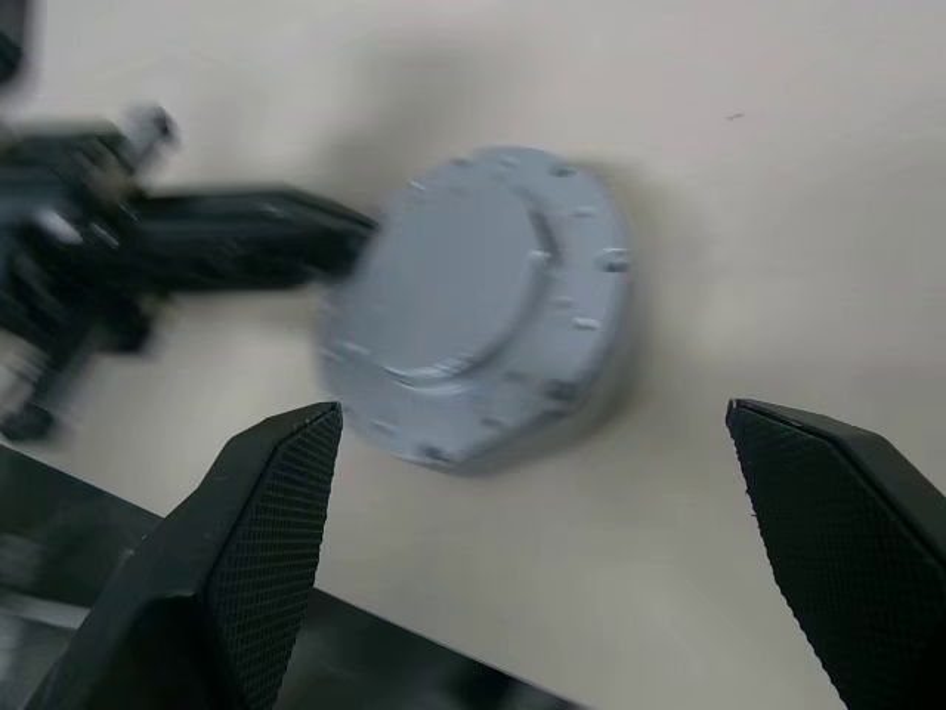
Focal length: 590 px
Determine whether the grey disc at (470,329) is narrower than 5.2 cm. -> nope
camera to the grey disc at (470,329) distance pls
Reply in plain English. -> About 14.5 cm.
